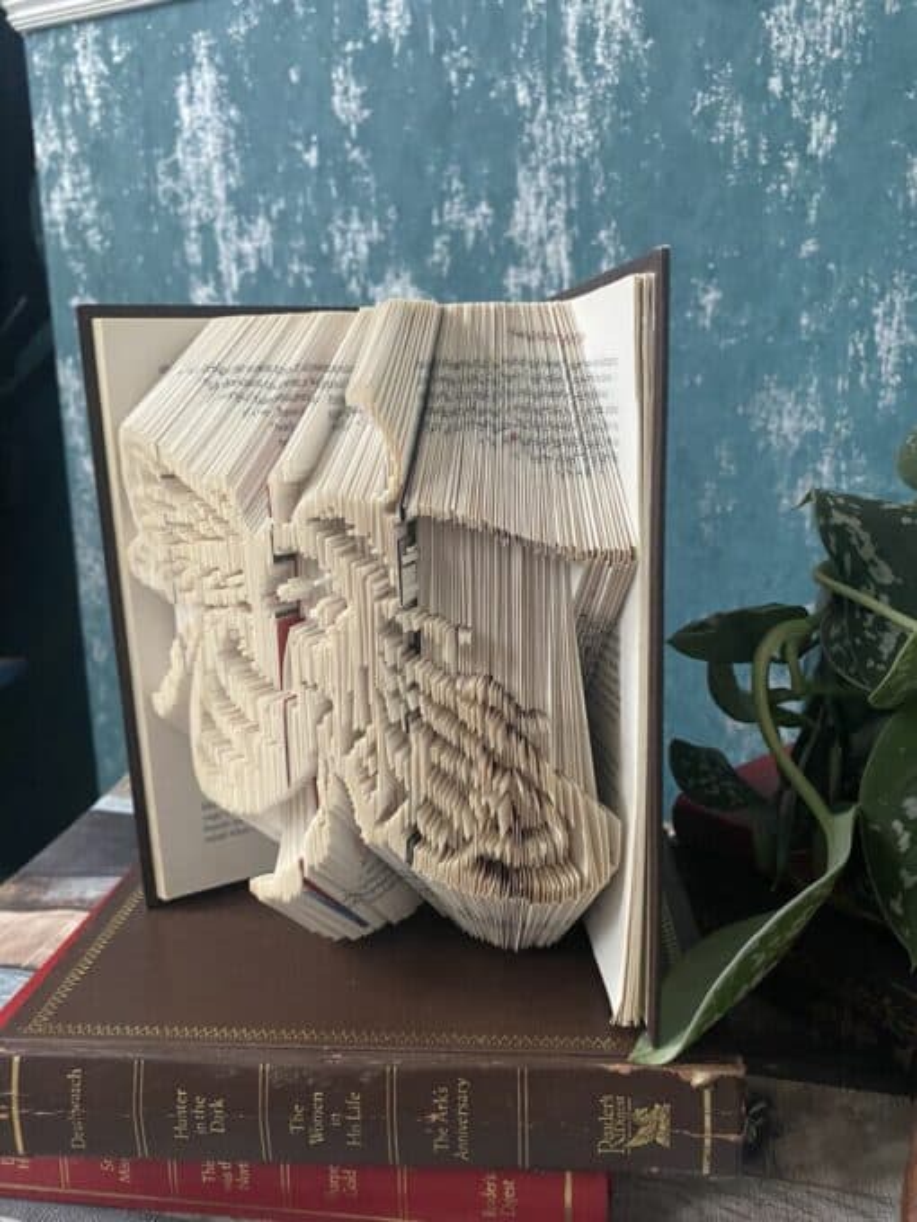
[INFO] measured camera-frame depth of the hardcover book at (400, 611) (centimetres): 39.9
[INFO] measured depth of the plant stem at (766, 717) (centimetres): 41.7
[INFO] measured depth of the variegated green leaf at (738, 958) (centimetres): 37.0
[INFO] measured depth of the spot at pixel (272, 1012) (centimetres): 42.4
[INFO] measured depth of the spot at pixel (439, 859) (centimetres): 41.2
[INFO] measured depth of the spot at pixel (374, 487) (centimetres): 39.2
